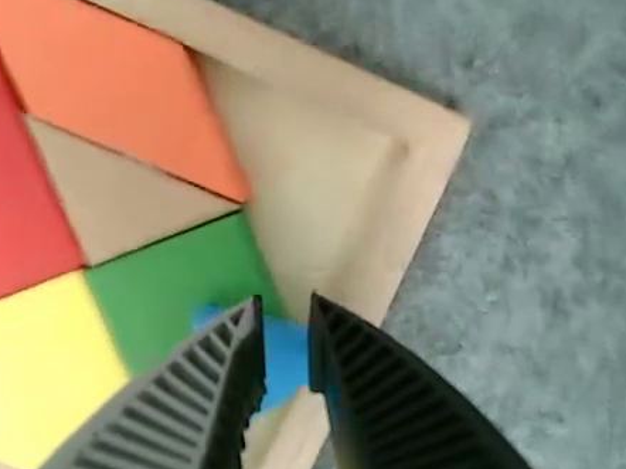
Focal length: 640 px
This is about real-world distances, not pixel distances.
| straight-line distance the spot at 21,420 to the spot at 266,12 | 10 centimeters. |
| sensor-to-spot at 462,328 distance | 14 centimeters. |
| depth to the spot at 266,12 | 13 centimeters. |
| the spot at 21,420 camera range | 14 centimeters. |
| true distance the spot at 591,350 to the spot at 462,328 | 3 centimeters. |
